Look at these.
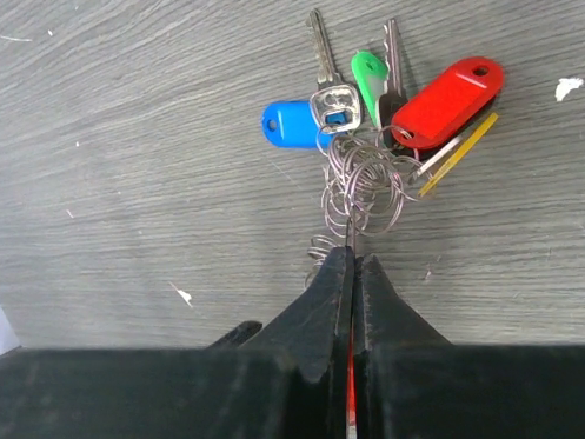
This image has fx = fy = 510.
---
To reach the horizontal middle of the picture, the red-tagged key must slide left.
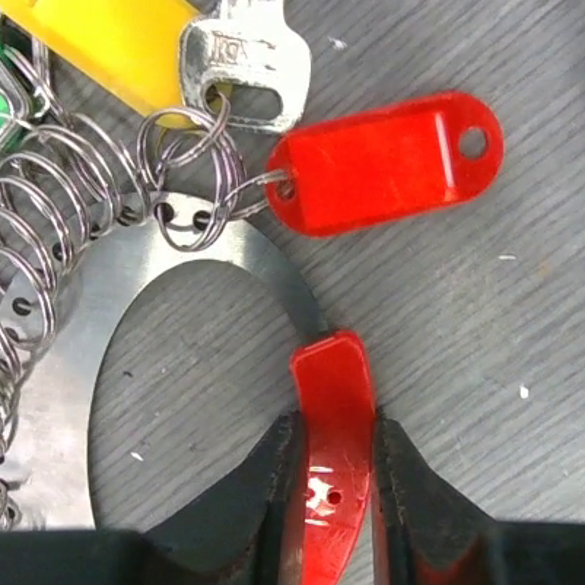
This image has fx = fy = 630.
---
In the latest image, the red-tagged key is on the right.
